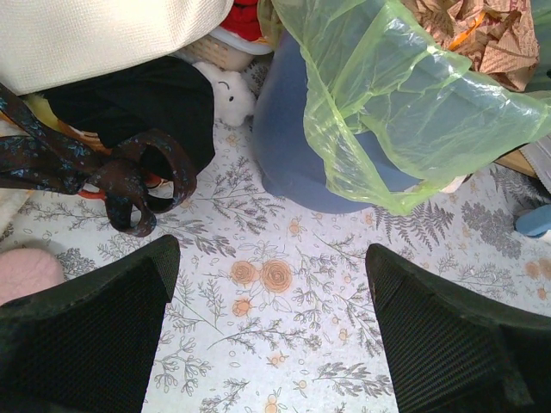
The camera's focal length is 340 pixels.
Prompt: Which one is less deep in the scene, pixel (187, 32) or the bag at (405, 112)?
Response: The bag at (405, 112).

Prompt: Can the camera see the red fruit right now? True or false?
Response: False.

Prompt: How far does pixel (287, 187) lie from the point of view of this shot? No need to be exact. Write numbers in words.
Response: Three hundred seventy-six millimetres.

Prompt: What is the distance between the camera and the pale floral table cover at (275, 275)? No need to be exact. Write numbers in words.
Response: Three hundred ninety-five millimetres.

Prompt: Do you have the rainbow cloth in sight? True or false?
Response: False.

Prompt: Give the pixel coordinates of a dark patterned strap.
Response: (130, 172)

